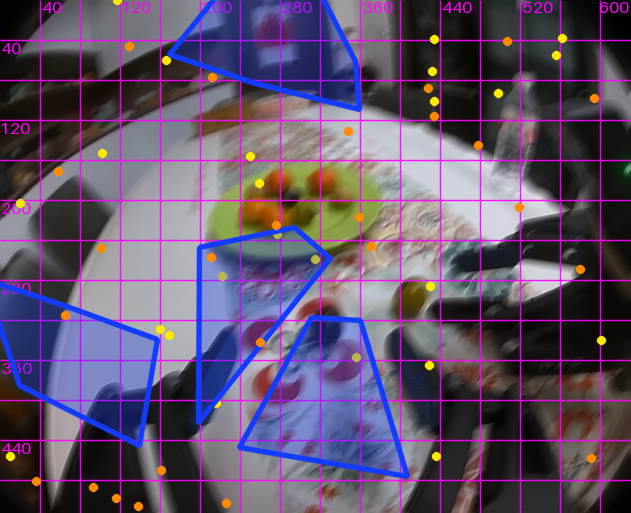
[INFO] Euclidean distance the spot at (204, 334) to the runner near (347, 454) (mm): 152
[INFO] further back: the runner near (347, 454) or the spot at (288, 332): spot at (288, 332)
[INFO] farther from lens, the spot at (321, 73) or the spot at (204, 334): spot at (321, 73)
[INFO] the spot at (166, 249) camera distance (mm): 290
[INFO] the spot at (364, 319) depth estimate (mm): 189
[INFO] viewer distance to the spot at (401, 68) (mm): 1319
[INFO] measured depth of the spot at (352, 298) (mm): 205
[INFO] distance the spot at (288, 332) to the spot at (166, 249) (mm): 222
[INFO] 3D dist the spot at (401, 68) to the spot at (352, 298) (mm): 2050
